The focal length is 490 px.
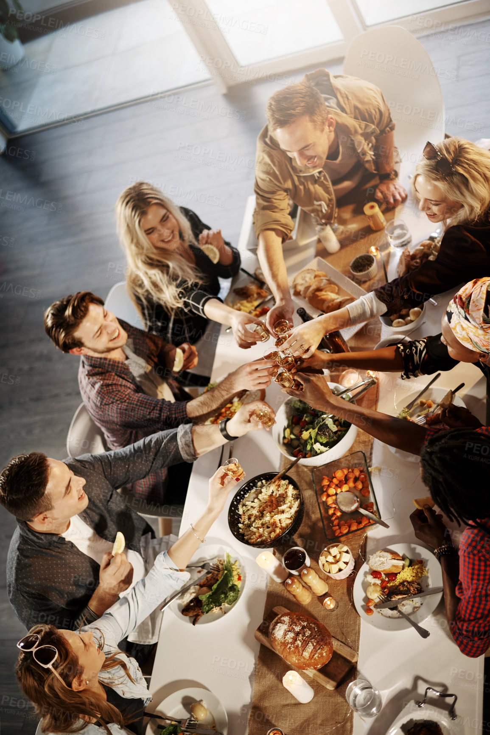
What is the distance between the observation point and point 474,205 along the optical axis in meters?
2.09

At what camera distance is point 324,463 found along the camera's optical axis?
2.06 metres

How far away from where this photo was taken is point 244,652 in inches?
73.0

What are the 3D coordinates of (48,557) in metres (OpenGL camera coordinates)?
(-0.87, -0.84, -2.17)

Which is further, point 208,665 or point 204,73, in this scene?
point 204,73

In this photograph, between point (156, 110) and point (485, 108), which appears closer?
point (485, 108)

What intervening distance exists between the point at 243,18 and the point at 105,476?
523 cm

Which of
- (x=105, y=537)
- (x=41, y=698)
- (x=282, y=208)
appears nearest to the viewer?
(x=41, y=698)

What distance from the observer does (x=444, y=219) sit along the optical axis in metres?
2.31

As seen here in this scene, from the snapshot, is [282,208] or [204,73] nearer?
[282,208]

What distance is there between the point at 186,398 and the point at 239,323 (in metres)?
0.82

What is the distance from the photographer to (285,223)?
2.87m

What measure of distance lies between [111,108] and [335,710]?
6885 mm

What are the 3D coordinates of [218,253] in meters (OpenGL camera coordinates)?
(-0.17, 0.72, -3.07)

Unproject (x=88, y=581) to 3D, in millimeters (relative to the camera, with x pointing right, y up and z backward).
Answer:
(-727, -992, -2260)

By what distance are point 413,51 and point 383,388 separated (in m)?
1.80

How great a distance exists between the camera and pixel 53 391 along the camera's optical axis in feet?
15.2

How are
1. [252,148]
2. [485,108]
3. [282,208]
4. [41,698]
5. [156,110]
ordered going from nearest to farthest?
1. [41,698]
2. [282,208]
3. [485,108]
4. [252,148]
5. [156,110]

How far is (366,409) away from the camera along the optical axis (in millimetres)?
1976

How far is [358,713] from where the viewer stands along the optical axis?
1.59 meters

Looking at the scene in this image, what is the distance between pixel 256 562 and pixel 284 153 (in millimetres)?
2164

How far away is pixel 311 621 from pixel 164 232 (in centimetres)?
225

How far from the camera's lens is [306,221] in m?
2.97
